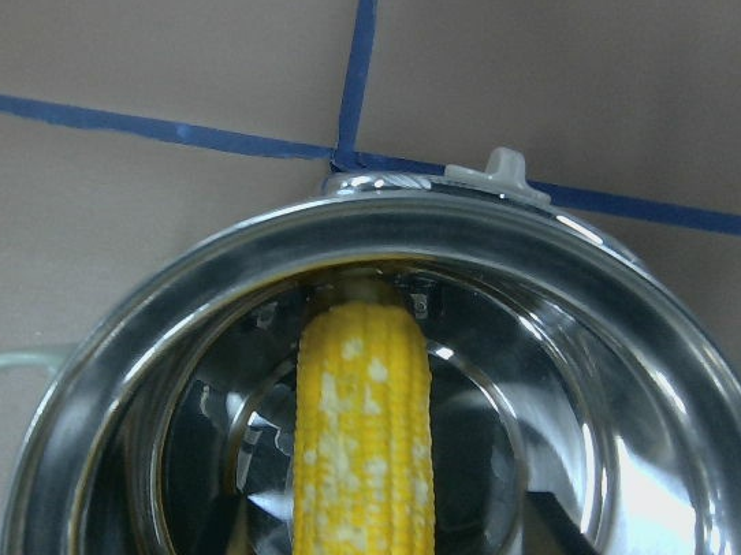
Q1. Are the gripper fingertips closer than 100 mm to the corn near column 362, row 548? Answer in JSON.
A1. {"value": true}

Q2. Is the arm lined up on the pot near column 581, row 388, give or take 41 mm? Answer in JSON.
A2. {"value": false}

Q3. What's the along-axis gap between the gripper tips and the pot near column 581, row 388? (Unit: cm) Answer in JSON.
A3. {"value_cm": 9}

